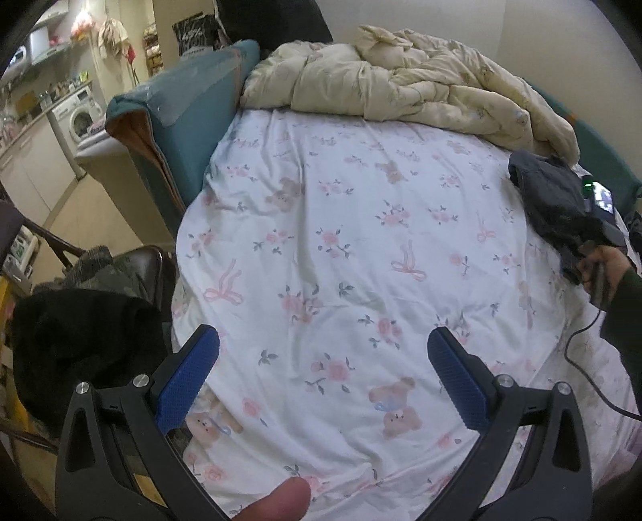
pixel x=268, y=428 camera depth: 18.5cm.
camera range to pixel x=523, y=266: 30.5cm.
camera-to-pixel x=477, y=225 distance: 35.5cm.
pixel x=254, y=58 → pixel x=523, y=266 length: 99.5cm.
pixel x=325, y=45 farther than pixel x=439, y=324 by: 44.1cm.
